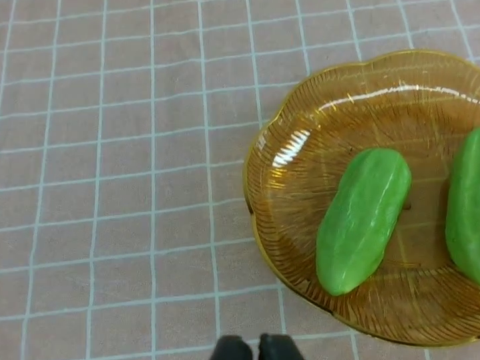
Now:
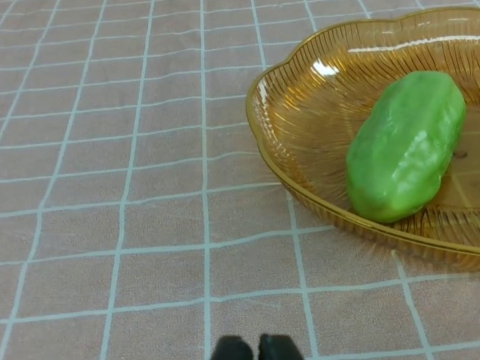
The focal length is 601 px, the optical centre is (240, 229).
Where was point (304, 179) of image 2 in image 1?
[287, 236]
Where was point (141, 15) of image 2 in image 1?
[143, 3]
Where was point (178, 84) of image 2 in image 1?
[184, 108]
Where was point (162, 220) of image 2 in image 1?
[182, 269]
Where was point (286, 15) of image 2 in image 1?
[276, 10]
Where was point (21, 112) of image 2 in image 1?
[55, 140]
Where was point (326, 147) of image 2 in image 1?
[304, 198]
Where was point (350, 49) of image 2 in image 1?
[329, 101]
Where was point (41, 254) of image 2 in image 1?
[97, 300]
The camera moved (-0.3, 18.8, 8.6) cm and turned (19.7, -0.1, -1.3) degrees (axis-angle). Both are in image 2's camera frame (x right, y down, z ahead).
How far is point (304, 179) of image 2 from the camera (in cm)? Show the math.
In image 1: (287, 236)
Lens distortion: small
With the camera's turn undone = (287, 236) rotated by (-19.7, 0.1, 1.3) degrees = (289, 453)
Parallax in y = 453 - 179 = 274 px
Pixels from centre = 453 - 229 = 224 px
Depth = (focal length · move down - pixels from centre · move ahead) / parallax = (601 · 18.8 - 224 · 8.6) / 274 = (11298.8 - 1926.4) / 274 = 9372.4 / 274 = 34.2 cm
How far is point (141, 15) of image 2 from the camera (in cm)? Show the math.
In image 1: (143, 3)
Lens distortion: small
With the camera's turn undone = (143, 3) rotated by (-19.7, 0.1, 1.3) degrees = (153, 218)
Parallax in y = 218 - 15 = 203 px
Pixels from centre = 218 - 229 = -11 px
Depth = (focal length · move down - pixels from centre · move ahead) / parallax = (601 · 18.8 - (-11) · 8.6) / 203 = (11298.8 - (-94.6)) / 203 = 11393.4 / 203 = 56.1 cm
